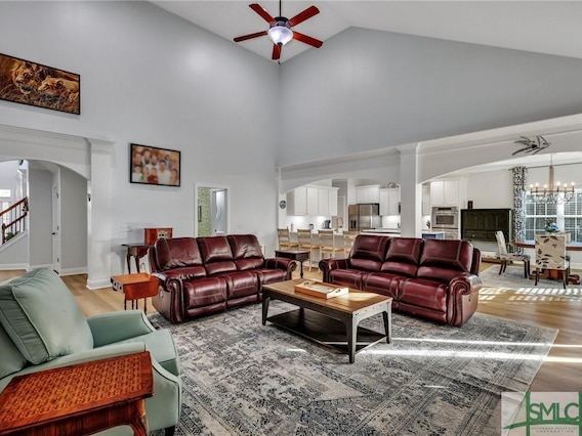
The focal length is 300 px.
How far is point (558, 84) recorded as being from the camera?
4.46 m

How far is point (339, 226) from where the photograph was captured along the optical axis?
35.8 ft

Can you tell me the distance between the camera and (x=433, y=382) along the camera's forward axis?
2.46m

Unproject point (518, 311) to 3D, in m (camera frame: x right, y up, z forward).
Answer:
(3.15, -1.30, 4.36)

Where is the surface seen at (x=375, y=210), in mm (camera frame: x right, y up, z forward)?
(2969, 273, 10924)

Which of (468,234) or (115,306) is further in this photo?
(468,234)

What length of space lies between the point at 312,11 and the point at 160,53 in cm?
402

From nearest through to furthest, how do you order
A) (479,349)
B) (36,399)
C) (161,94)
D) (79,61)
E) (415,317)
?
(36,399) → (479,349) → (415,317) → (79,61) → (161,94)

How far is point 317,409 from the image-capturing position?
2.09m

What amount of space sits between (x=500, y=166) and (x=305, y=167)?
544 cm

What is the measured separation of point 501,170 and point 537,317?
6.24m

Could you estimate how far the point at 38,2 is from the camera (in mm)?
4723

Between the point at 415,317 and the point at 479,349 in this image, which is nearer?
the point at 479,349

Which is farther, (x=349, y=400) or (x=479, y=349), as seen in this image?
(x=479, y=349)

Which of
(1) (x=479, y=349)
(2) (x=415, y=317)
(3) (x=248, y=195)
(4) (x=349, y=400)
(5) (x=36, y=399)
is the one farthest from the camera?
(3) (x=248, y=195)

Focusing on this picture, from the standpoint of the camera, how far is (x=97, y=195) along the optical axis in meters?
5.43

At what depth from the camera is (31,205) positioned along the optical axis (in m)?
6.87

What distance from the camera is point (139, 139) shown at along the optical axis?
5.96 meters

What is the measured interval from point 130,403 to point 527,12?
4.99 metres

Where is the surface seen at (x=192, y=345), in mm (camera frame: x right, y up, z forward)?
(-1005, -1290, 3042)

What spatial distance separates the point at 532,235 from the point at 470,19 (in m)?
7.05

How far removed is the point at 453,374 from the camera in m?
2.59

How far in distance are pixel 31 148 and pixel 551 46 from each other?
7.80 meters
